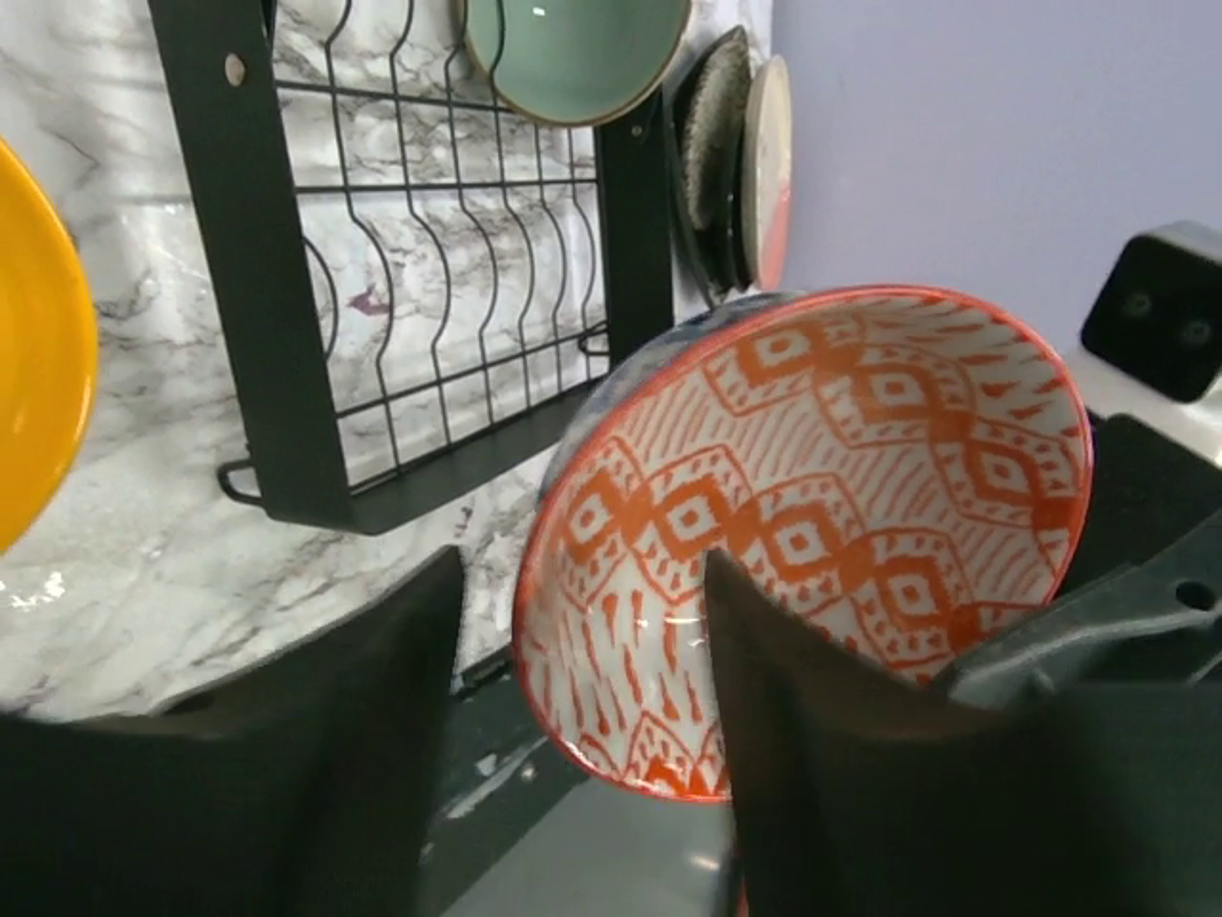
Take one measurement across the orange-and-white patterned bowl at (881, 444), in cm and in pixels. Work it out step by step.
Actual size ≈ 11.3 cm
Opposite edges: (521, 681), (1061, 363)
Apparent size = sqrt((1061 - 521)^2 + (681 - 363)^2) = 627 px
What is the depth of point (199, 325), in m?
0.279
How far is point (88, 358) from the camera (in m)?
0.182
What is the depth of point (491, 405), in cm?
43.8
